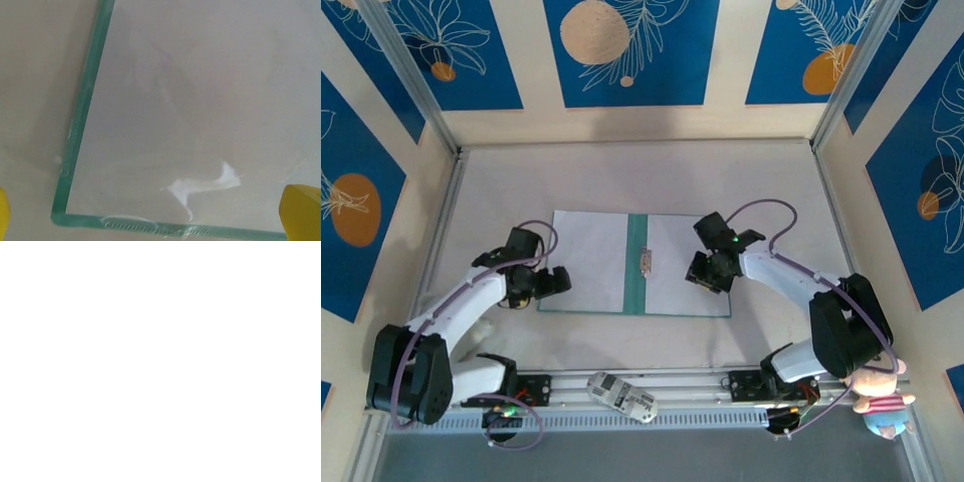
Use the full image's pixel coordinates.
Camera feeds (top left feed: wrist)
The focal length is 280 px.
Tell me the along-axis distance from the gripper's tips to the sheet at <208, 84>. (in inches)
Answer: 2.0 in from the fingertips.
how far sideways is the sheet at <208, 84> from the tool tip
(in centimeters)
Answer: Roughly 3.1 cm right.
